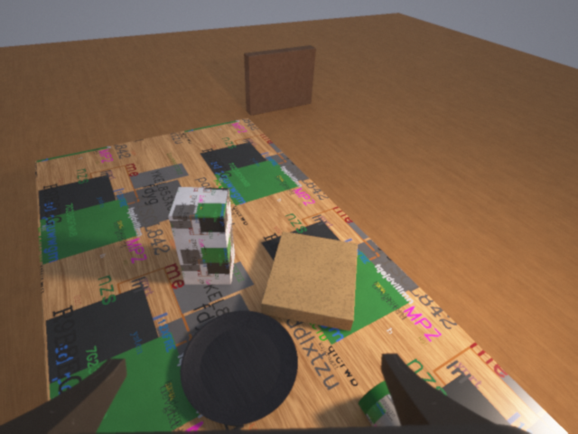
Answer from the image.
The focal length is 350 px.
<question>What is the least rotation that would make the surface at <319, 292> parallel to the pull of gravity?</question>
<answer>~90 deg</answer>
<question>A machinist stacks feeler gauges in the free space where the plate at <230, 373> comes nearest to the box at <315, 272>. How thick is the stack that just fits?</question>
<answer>~0.5 centimeters</answer>
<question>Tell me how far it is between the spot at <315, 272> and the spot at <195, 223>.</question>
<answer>~21.0 centimeters</answer>
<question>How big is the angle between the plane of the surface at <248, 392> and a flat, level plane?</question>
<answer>~0 deg</answer>
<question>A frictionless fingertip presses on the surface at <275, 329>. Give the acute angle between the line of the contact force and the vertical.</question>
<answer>~20 deg</answer>
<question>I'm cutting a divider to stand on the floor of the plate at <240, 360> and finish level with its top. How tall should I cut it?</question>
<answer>~0.9 centimeters</answer>
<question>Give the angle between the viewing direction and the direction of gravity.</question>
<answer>~49 deg</answer>
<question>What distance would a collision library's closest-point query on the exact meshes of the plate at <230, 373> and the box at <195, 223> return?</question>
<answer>~6.0 centimeters</answer>
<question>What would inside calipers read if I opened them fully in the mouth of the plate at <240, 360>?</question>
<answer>~15.5 centimeters</answer>
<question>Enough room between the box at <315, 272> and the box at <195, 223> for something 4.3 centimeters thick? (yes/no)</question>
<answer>yes</answer>
